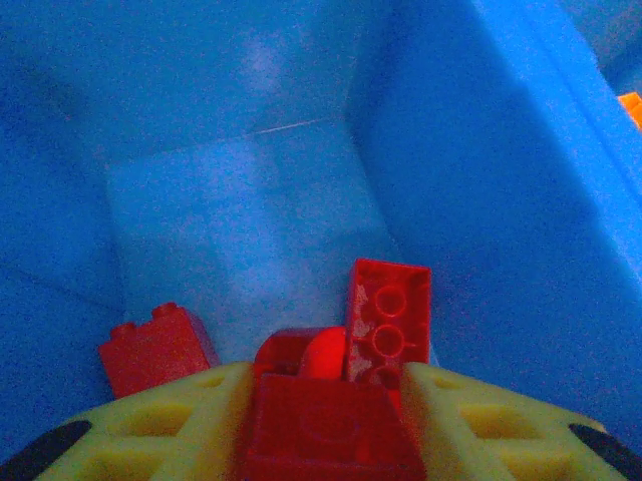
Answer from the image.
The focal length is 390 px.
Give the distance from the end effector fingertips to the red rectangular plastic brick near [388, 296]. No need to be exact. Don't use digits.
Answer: Seven centimetres.
